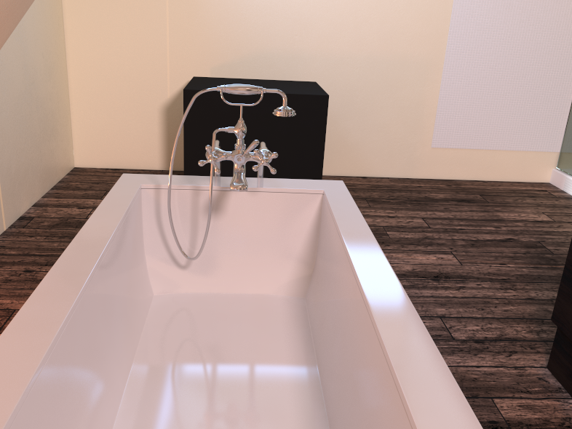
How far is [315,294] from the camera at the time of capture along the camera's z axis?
6.99 ft

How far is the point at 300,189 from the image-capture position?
2.24m

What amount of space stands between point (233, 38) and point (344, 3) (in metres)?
0.86

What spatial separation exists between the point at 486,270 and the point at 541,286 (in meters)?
0.29

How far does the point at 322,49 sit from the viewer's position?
493cm

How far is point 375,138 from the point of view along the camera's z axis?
17.0 ft

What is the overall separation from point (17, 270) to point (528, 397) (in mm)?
2334

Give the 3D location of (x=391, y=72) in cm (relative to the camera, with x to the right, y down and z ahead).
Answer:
(81, -109, 501)

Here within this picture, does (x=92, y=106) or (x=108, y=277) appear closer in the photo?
(x=108, y=277)

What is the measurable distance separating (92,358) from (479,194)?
3.98 m

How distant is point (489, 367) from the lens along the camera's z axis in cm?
243

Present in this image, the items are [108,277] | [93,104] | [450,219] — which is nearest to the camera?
[108,277]

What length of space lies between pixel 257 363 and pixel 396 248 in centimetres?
198

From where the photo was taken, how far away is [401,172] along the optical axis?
17.3 ft

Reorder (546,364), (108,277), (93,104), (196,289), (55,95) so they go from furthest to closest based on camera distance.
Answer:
(93,104), (55,95), (546,364), (196,289), (108,277)

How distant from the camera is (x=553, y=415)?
215cm

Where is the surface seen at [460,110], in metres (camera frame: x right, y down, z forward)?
(1.37, -0.82, 5.13)

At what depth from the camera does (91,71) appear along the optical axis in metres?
4.88

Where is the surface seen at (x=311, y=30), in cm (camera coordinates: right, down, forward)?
(19, -137, 488)

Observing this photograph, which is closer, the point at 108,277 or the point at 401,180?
the point at 108,277

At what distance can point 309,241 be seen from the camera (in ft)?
7.44

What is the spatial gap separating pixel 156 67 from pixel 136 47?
0.20 m

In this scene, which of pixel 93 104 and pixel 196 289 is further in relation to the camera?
pixel 93 104
